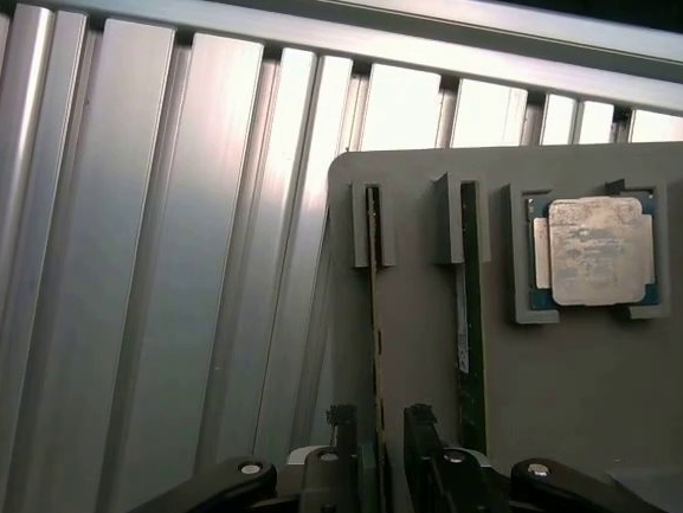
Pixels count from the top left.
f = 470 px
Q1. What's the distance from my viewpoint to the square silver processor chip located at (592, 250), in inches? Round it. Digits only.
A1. 7

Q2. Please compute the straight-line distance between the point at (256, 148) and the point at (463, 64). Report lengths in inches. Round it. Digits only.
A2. 4

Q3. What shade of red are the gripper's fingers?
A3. They're black, not red.

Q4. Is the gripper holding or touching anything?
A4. Its jaws are on either side of a thin upright board, but they look open and don't clearly grip it.

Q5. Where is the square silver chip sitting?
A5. The chip is in a grey bracketed holder on the grey panel, to the right of the two narrow slots.

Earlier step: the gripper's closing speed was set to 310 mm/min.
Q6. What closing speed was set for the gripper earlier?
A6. 310 mm/min

